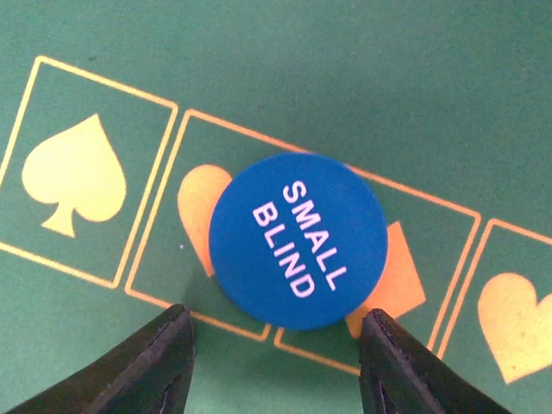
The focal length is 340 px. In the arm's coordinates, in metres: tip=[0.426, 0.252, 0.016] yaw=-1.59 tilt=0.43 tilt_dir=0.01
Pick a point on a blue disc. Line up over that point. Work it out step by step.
Blue disc: at (297, 241)
Going straight down, the gripper lands at: (280, 326)
Gap right in the picture ≈ 0.005 m
Gap up in the picture ≈ 0.025 m
Picture right, in the arm's axes = (cos(yaw), sin(yaw)) = (cos(-1.59), sin(-1.59)) = (-0.019, -1.000)
Picture up, in the arm's axes = (-sin(yaw), cos(yaw)) = (1.000, -0.019)
Move = gap right * picture right + gap up * picture up = 0.005 * (-0.019, -1.000) + 0.025 * (1.000, -0.019) = (0.025, -0.005) m
New position = tip + move = (0.426, 0.252) + (0.025, -0.005) = (0.451, 0.247) m
Length of the move = sqrt(0.025^2 + (-0.005)^2) = 0.025 m
Lined up before the move (within 0.02 m)? 0.025 >= 0.02, so no
